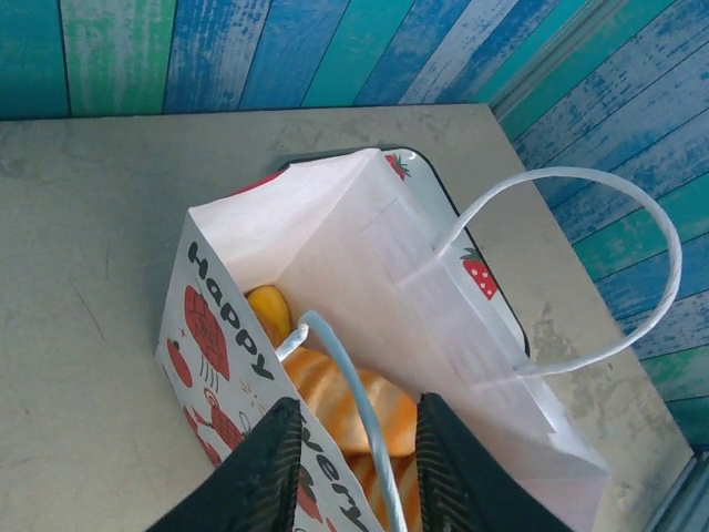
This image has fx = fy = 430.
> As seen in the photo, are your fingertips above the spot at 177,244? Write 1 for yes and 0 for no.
0.
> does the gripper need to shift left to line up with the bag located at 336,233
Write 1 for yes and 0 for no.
1
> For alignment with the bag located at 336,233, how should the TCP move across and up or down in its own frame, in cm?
Move 1.5 cm to the left and 4.1 cm down.
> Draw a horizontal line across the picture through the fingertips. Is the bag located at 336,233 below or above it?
The bag located at 336,233 appears above the fingertips in the picture.
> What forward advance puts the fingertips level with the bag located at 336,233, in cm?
20.2 cm in the pointing direction.
